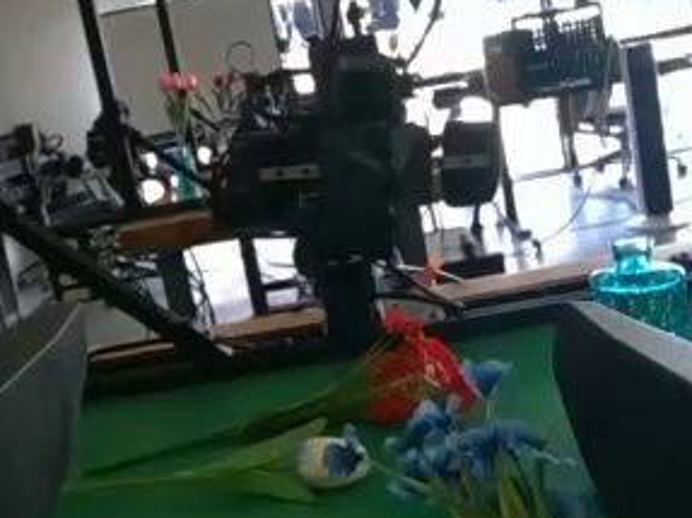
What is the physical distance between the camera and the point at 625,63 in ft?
14.543

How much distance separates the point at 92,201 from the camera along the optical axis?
6.716 feet

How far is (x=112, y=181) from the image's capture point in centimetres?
199.4

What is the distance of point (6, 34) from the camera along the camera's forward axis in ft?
13.453

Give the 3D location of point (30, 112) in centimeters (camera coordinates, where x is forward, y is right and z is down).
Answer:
(420.7, -178.1, -82.7)

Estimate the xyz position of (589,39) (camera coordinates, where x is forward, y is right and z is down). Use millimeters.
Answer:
(4182, 1265, -1156)

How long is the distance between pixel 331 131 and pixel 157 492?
290mm

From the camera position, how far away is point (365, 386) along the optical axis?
0.647 metres

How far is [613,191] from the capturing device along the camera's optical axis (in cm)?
461.6

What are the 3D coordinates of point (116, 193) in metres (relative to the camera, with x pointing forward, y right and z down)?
(2.121, -0.640, -0.181)

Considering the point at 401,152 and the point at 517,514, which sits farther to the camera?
the point at 401,152

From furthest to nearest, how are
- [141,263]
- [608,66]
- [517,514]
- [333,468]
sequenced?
[608,66], [141,263], [333,468], [517,514]

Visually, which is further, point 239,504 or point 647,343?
point 239,504

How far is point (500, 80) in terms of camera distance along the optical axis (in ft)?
13.904

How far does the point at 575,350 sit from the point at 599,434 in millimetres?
11

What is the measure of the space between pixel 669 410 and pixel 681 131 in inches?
195.73

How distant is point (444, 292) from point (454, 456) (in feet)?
1.302

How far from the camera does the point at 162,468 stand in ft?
1.957

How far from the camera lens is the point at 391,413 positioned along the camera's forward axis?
0.615 metres

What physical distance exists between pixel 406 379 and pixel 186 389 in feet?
0.797

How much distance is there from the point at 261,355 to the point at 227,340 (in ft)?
0.187

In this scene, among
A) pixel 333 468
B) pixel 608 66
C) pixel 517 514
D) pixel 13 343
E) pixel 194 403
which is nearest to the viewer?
pixel 13 343

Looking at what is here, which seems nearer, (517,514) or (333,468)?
(517,514)
